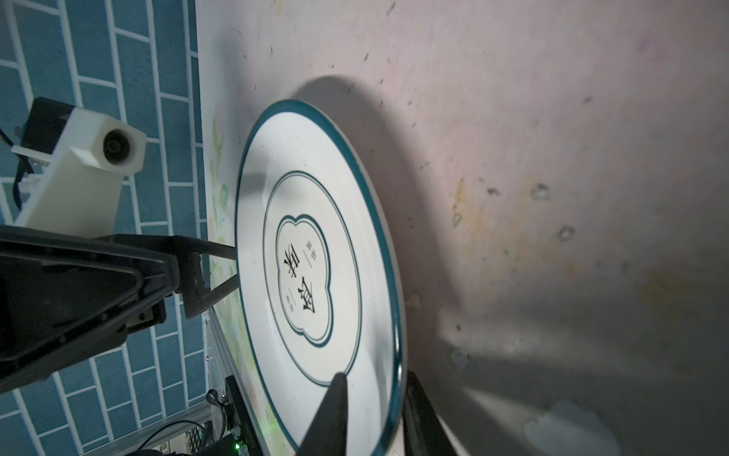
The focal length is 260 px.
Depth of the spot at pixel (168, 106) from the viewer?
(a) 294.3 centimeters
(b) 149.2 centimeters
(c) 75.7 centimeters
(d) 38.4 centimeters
d

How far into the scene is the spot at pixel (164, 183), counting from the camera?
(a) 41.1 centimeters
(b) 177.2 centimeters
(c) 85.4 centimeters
a

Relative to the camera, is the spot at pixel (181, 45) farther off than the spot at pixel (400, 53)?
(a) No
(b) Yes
b

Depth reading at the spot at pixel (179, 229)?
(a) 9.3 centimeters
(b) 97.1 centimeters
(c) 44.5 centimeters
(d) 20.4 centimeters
c

